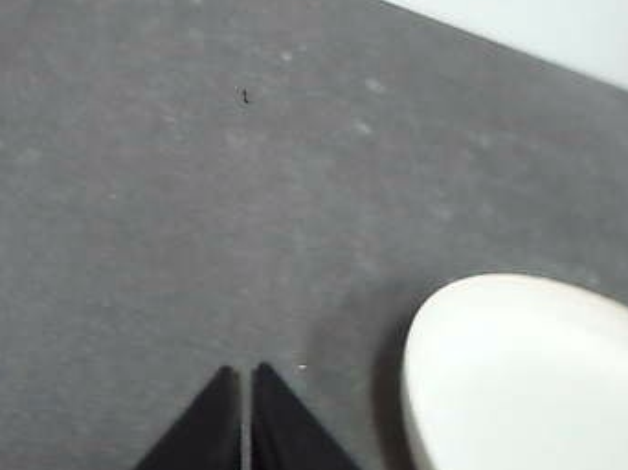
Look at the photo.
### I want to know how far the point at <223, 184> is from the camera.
approximately 39.0 cm

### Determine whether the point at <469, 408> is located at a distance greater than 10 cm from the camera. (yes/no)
yes

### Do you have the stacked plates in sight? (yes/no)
no

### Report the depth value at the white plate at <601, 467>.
approximately 33.5 cm

